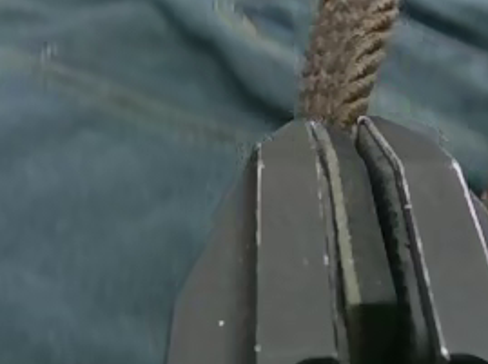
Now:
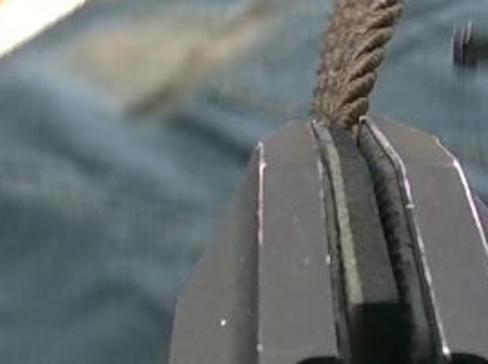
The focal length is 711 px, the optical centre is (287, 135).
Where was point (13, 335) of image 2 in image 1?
out of view
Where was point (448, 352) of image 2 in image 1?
on the gripper
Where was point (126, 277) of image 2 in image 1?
out of view
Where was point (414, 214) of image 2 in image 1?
on the gripper
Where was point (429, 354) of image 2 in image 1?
on the gripper
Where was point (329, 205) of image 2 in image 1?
on the gripper
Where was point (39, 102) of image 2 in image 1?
out of view
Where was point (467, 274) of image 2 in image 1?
on the gripper
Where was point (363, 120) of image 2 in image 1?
on the gripper
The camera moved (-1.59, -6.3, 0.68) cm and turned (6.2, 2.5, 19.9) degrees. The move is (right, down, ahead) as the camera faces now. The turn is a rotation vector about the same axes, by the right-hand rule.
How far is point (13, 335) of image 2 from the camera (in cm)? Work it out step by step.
Same point in image 1: out of view, so can't triangulate
Depth ≈ 27.7 cm
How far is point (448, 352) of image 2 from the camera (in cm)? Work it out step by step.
Same point in image 1: it moves with the camera, so can't triangulate
Depth ≈ 5.7 cm
